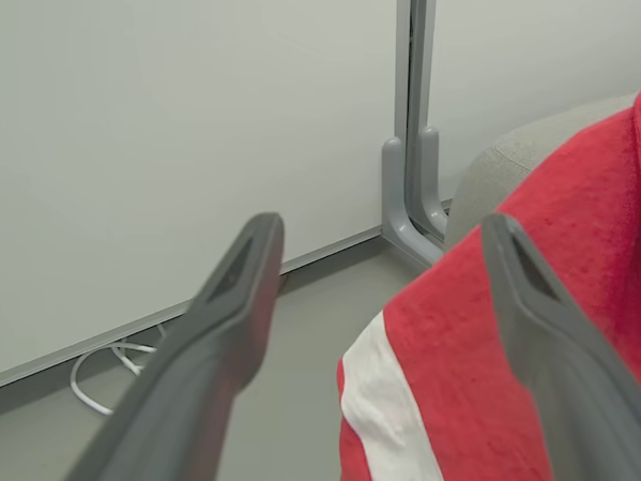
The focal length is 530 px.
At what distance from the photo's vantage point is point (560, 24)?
0.892m

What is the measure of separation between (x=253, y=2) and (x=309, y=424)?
21.11 inches

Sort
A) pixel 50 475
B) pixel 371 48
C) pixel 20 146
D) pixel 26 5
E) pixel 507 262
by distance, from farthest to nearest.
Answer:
pixel 371 48 → pixel 50 475 → pixel 20 146 → pixel 26 5 → pixel 507 262

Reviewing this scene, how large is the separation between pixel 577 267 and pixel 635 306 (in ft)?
0.079

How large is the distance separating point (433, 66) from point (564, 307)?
0.812 m

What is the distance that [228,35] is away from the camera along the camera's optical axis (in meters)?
0.638

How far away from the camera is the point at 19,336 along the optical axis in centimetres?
70.1

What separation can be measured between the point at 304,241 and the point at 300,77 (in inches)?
10.48

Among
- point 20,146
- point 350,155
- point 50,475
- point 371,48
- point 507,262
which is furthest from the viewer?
point 350,155

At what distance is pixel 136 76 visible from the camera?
61.2 centimetres

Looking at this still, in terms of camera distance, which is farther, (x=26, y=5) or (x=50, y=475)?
(x=50, y=475)

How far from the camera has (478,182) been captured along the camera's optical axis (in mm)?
593

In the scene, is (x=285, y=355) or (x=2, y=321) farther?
(x=285, y=355)

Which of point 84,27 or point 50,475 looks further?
point 50,475

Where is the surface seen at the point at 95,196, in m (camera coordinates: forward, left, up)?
(0.660, 0.265, 0.054)

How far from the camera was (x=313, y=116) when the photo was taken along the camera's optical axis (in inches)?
29.50

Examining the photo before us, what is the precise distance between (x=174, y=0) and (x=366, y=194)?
1.371 ft

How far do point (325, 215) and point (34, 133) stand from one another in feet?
1.358

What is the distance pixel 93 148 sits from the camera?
2.072 ft

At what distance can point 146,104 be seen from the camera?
63.3cm

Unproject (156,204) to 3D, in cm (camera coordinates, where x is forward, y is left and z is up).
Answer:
(70.1, 20.7, 4.8)

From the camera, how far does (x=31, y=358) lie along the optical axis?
722 millimetres

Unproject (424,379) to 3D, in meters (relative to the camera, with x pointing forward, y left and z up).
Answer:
(0.216, -0.043, -0.057)
